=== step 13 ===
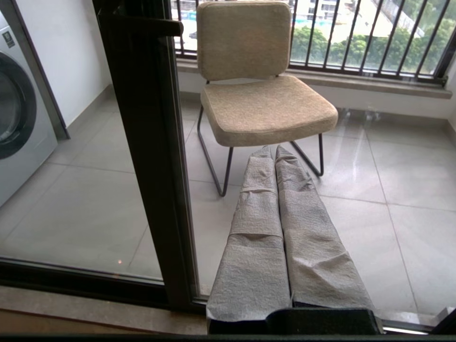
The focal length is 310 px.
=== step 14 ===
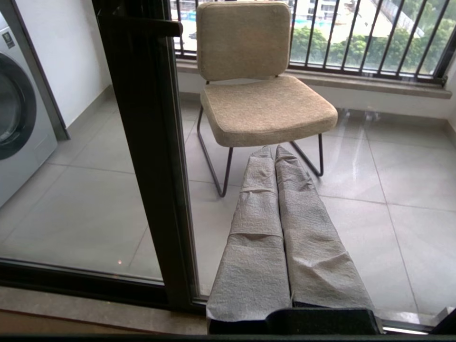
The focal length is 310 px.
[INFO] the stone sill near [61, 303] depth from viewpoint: 1.17 meters
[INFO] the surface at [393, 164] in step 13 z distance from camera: 1.75 meters
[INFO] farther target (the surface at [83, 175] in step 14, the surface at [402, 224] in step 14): the surface at [83, 175] in step 14
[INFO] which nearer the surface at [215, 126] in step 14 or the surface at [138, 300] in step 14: the surface at [138, 300] in step 14
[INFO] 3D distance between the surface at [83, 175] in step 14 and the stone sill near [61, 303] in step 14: 0.74 meters
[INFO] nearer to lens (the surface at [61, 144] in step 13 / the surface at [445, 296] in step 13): the surface at [445, 296] in step 13
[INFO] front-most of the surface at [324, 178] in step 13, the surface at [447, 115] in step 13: the surface at [324, 178] in step 13
